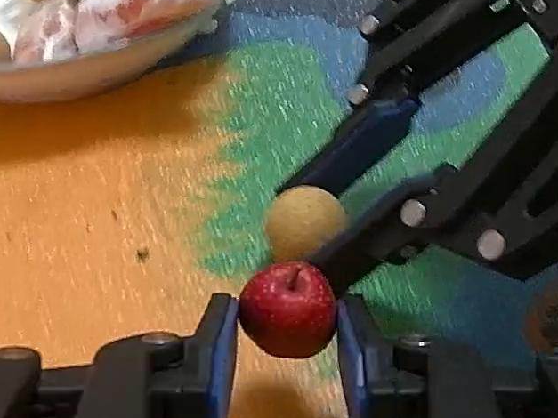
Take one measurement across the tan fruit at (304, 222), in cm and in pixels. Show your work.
Actual size: about 2.6 cm
Edges: (263, 231), (346, 214)
Size in pixels = sqrt((346 - 263)^2 + (231 - 214)^2) = 85 px
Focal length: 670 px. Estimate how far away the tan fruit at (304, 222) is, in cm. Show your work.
Depth = focal length * actual size / size in pixels = 670 * 2.6 / 85 = 20.5 cm
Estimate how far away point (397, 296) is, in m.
0.210
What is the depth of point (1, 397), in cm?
8.3
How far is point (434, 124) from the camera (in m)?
0.285
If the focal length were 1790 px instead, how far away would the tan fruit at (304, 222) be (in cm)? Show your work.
Depth = focal length * actual size / size in pixels = 1790 * 2.6 / 85 = 54.8 cm
